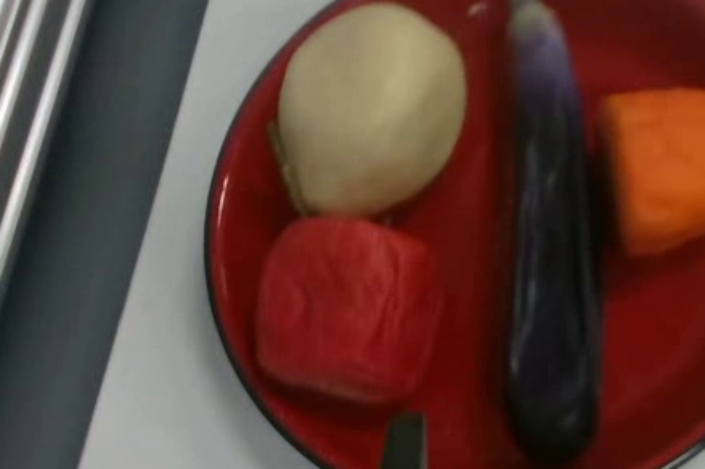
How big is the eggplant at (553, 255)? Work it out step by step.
Physical size ≈ 18.5 cm
Edge pixels: (553, 463), (555, 15)
Size in pixels = √((555 - 553)² + (463 - 15)²) = 448 px
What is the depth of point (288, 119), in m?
0.39
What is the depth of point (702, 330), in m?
0.39
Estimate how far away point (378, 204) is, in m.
0.40
